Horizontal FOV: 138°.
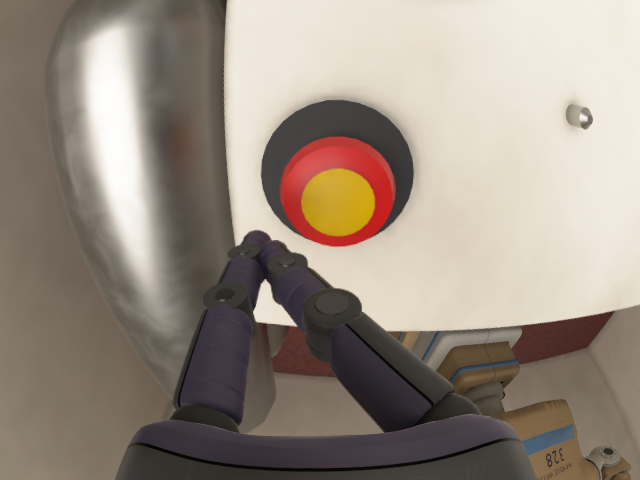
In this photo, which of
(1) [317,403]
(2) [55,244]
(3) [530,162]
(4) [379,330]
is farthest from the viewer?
(1) [317,403]

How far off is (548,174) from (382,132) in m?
0.187

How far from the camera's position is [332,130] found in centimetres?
16.7

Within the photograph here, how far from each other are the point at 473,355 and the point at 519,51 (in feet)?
1.933

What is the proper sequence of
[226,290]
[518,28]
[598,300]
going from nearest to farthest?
1. [226,290]
2. [518,28]
3. [598,300]

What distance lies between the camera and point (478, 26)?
13.5 cm

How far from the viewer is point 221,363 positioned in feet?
0.208

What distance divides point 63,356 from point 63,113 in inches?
39.64

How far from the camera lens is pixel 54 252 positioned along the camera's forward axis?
590 mm

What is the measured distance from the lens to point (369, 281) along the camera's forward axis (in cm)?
26.7

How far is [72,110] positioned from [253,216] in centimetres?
19.9

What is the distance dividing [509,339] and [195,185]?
0.732 m

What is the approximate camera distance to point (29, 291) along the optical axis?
1.535 feet

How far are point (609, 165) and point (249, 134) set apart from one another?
1.323ft

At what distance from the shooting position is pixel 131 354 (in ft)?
3.327

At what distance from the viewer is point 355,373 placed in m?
0.062

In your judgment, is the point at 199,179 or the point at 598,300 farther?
the point at 598,300

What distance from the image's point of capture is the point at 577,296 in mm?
274

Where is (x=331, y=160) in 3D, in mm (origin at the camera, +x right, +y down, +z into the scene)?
(7, -45, 146)

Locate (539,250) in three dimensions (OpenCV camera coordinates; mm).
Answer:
(257, 12, 237)

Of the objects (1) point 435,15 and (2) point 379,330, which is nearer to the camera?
(2) point 379,330

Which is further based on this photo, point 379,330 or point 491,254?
point 491,254

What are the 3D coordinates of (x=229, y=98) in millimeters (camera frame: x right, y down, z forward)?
(-72, -113, 184)
